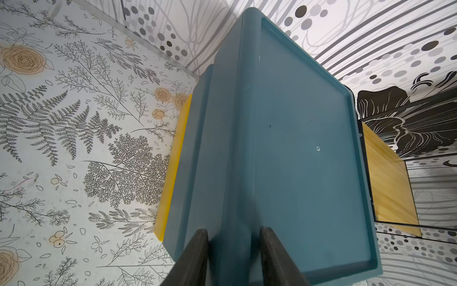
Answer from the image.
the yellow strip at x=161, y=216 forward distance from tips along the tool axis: 11 centimeters
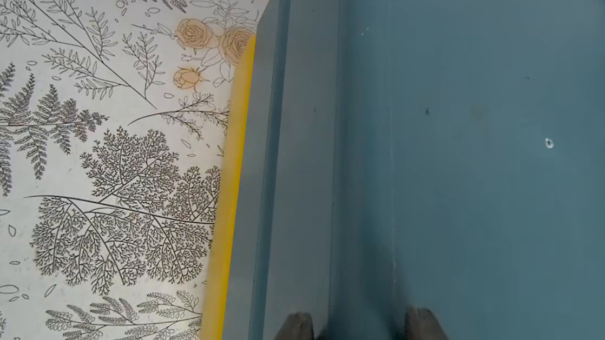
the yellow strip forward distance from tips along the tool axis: 10 centimeters
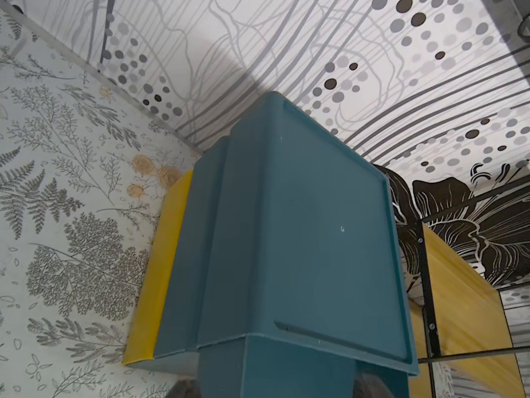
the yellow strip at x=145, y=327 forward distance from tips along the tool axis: 18 centimeters
